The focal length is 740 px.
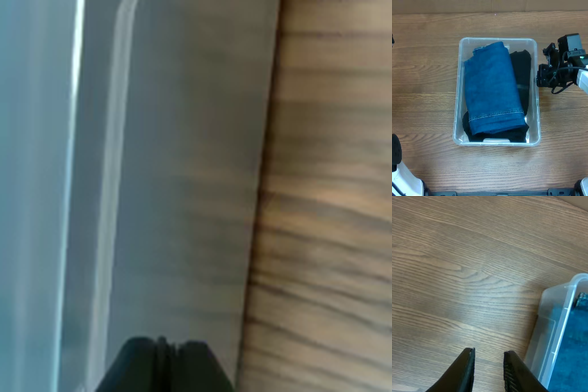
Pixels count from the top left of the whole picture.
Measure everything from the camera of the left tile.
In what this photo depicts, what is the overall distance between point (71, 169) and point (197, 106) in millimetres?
34

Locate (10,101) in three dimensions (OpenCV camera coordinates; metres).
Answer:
(-0.043, -0.022, 0.167)

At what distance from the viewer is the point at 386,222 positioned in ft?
0.605

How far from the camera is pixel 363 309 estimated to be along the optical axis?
0.192 metres

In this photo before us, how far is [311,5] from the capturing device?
178mm

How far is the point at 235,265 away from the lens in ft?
0.652

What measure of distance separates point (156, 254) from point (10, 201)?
0.124 ft

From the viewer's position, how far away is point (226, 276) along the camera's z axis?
19.8 cm

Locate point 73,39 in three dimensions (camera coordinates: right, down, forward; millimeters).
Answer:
(-27, -35, 161)

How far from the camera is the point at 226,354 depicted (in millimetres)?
206

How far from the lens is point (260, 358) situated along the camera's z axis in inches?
8.15

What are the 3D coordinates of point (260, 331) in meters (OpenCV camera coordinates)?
(0.017, 0.036, 0.205)

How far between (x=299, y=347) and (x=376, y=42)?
0.270ft

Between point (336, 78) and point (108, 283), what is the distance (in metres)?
0.074

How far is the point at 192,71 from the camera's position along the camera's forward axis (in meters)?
0.175

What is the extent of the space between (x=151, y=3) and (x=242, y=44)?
2.7 cm

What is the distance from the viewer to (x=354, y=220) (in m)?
0.188

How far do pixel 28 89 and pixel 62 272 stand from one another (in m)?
0.044

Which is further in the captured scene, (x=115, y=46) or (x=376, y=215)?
(x=376, y=215)

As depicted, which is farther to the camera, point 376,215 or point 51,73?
point 376,215
